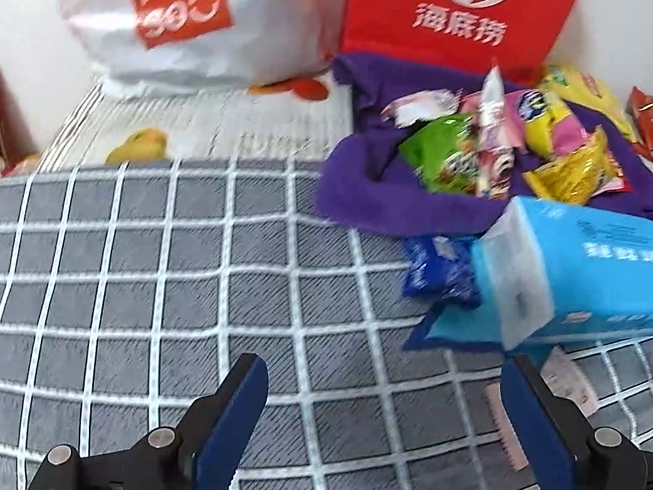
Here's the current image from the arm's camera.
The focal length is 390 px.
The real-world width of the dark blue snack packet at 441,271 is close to 42 millimetres.
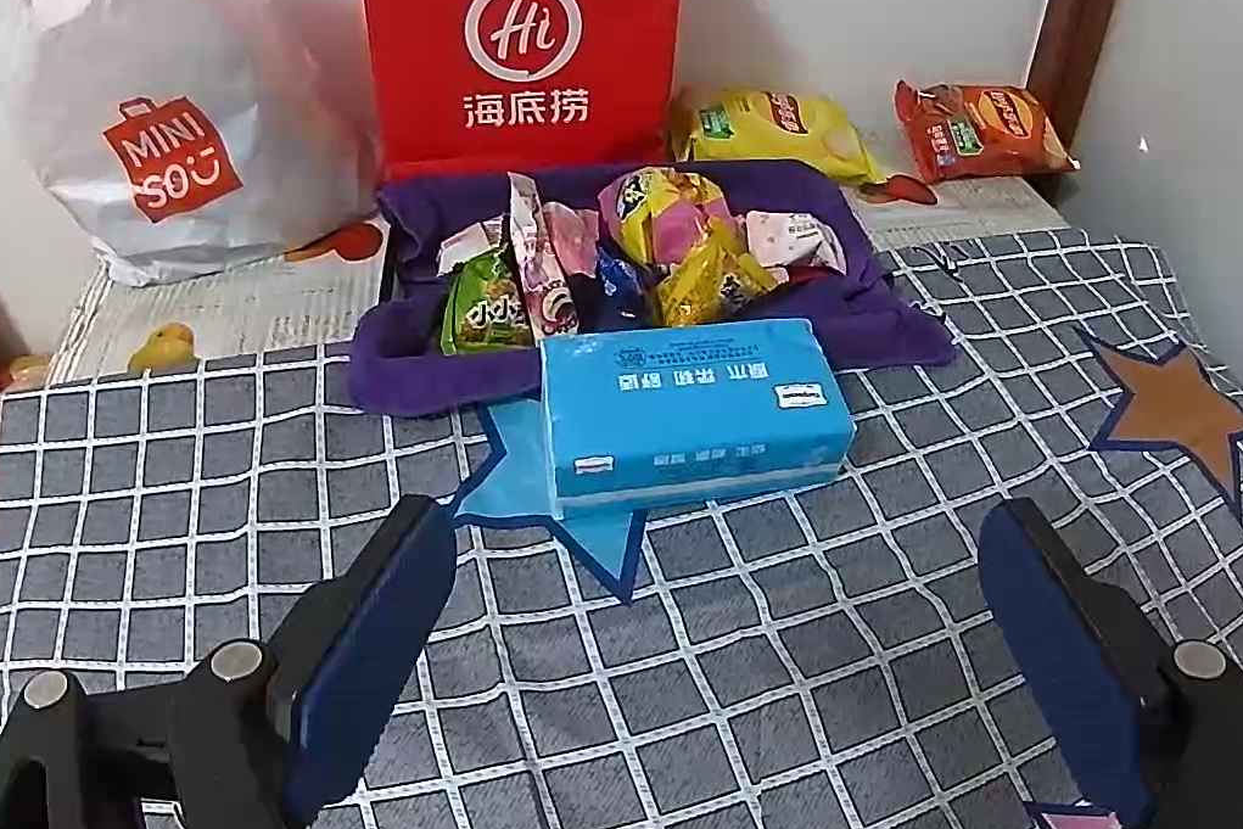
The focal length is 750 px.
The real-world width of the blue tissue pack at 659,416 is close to 93 millimetres.
